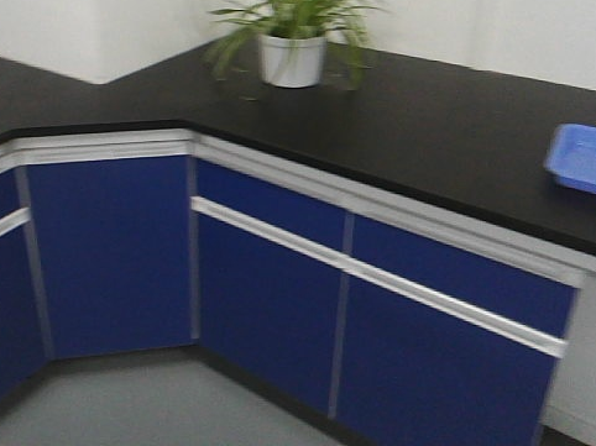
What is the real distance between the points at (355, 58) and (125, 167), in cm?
64.8
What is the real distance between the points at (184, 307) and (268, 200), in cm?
46.1
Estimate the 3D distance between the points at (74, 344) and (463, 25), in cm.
134.3
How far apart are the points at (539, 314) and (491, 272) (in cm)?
9.9
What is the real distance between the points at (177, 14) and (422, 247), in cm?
93.2
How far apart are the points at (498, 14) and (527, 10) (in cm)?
6.9
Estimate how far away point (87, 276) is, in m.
1.511
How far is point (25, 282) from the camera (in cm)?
147.2
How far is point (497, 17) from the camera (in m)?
1.582
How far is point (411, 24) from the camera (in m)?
1.716
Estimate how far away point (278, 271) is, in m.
1.372
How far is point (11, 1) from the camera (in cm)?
163.0
